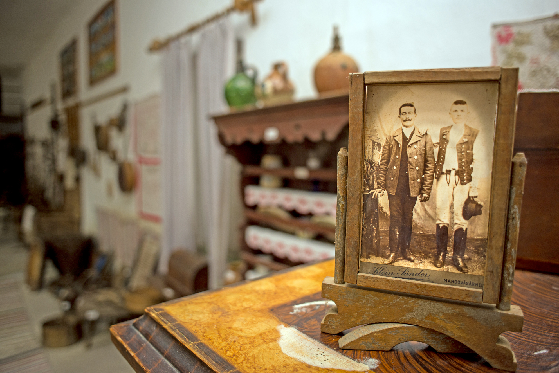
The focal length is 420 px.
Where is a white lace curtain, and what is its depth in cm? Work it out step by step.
Location: (197, 148)
Edge pixels: (208, 25), (211, 287)
Size in the image = sqrt((211 - 208)^2 + (287 - 25)^2) = 262 px
True size ≈ 168.9 cm
Distance = focal length * true size / size in the image = 420 * 168.9 / 262 = 270.8 cm
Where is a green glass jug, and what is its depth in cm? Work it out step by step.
Location: (241, 84)
Edge pixels: (240, 107), (241, 41)
Size in the image = sqrt((241 - 240)^2 + (107 - 41)^2) = 66 px
True size ≈ 30.0 cm
Distance = focal length * true size / size in the image = 420 * 30.0 / 66 = 190.9 cm
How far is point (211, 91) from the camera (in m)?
2.40
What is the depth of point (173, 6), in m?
3.06
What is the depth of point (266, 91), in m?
1.84
